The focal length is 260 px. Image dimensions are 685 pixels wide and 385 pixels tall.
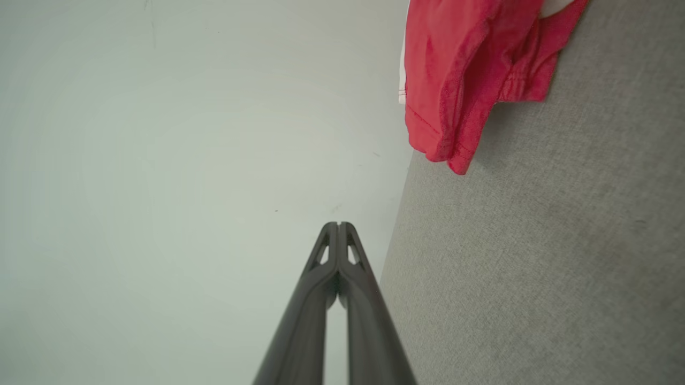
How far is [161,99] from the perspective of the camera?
443 millimetres

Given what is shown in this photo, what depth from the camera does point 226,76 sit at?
0.441 m

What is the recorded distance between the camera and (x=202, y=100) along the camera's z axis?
448 mm

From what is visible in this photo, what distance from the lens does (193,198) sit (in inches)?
19.63

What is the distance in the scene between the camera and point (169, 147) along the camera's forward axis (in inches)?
18.45

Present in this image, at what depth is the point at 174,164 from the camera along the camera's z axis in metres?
0.478

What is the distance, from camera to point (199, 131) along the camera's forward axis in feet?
1.519
